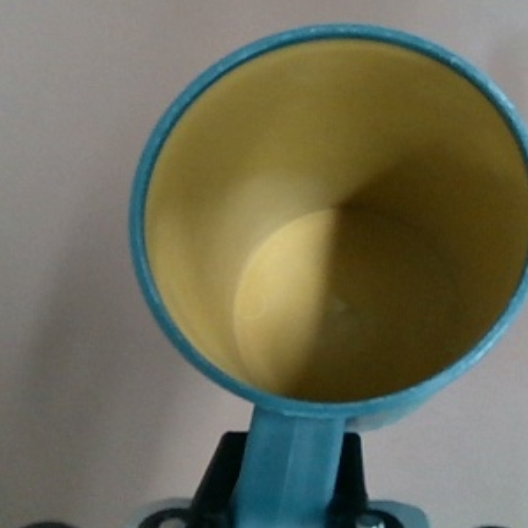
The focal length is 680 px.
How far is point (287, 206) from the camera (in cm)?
18.2
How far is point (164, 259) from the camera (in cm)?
13.1
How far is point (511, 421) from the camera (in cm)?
64.0
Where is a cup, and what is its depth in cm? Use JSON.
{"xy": [338, 201], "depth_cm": 18.7}
